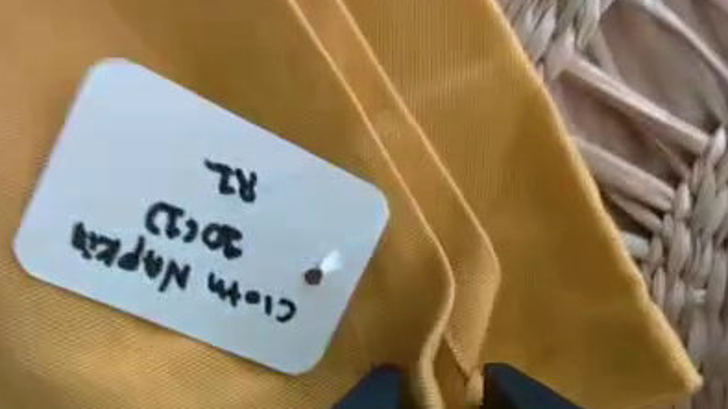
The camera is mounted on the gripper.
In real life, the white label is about 5.6 cm long.
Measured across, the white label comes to 3.9 cm.
